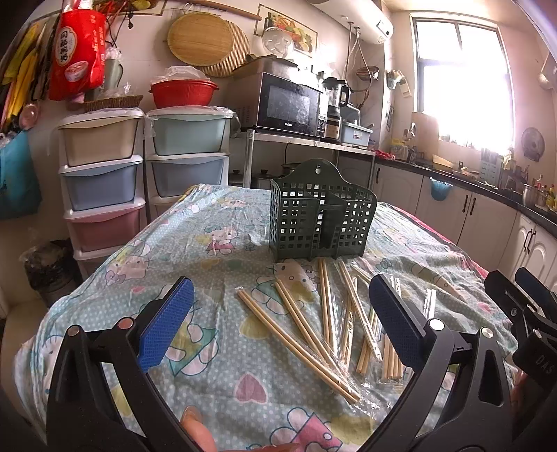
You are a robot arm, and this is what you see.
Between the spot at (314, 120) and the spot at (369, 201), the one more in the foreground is the spot at (369, 201).
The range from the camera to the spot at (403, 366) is 6.1 inches.
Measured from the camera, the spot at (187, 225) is 17.1 inches away.
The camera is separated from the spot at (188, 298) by 4.0 inches.
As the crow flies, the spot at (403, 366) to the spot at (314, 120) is 44.4 inches.
